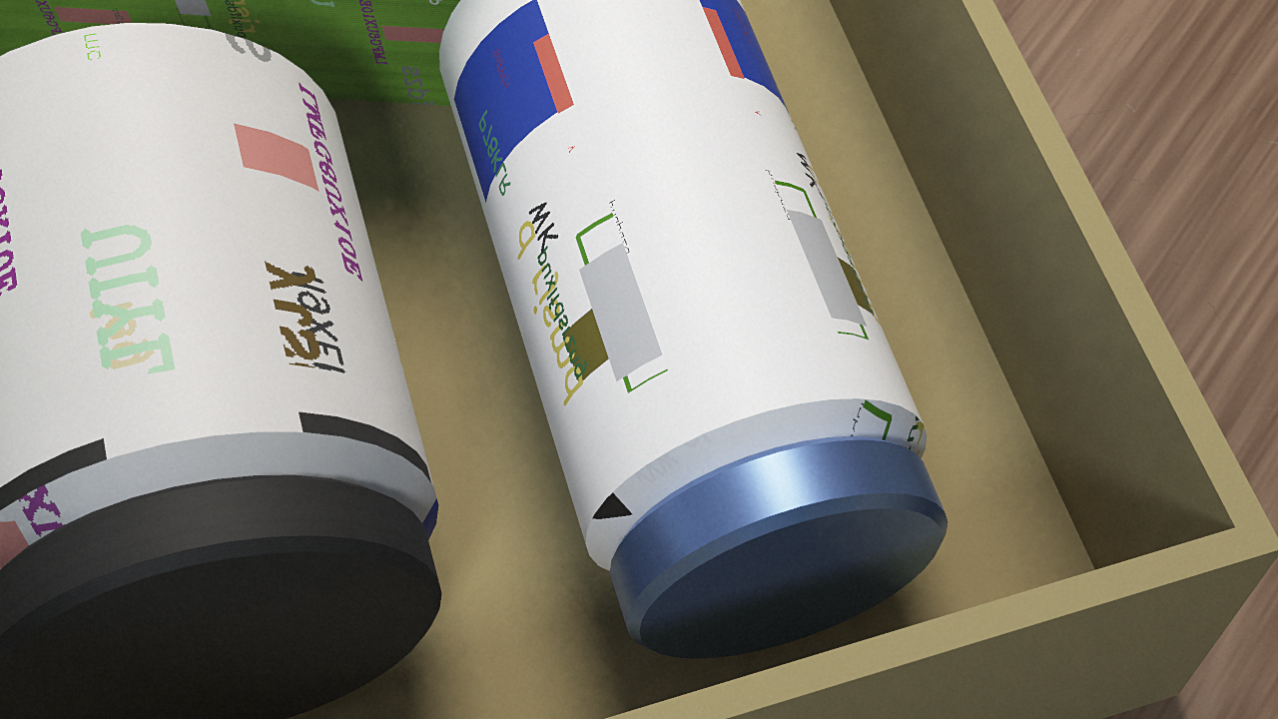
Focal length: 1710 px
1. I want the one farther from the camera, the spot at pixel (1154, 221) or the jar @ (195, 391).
The spot at pixel (1154, 221).
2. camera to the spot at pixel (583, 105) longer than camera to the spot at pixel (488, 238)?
No.
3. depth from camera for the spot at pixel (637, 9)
13.7 inches.
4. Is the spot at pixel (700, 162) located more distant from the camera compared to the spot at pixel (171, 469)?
Yes.
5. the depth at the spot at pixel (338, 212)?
13.2 inches.
